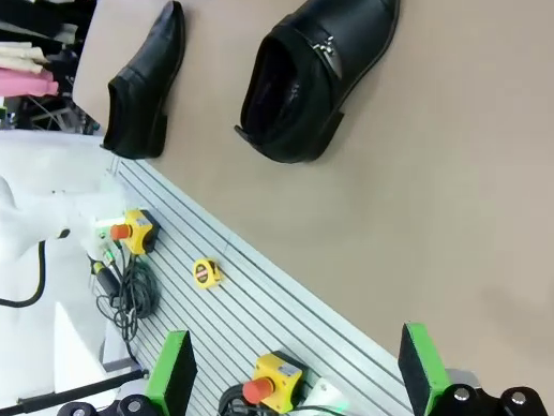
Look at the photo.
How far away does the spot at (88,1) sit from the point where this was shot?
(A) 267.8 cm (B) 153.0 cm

(B) 153.0 cm

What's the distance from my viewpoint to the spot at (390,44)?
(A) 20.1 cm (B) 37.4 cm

(B) 37.4 cm

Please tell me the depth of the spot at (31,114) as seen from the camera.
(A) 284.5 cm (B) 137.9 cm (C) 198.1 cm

(A) 284.5 cm

